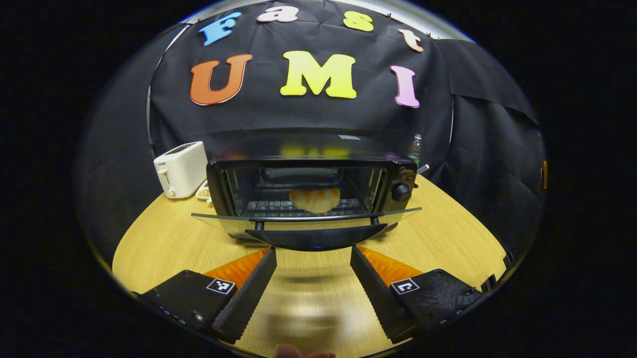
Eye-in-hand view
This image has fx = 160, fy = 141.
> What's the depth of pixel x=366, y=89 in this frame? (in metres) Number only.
0.562
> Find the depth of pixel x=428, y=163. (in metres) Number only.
0.756
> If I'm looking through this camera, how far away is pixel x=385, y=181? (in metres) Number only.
0.216
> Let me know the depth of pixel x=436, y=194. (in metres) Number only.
0.441
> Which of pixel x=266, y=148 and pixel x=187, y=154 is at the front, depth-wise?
pixel x=266, y=148
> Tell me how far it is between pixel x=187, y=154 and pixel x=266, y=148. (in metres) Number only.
0.336
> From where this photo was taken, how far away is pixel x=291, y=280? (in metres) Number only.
0.202
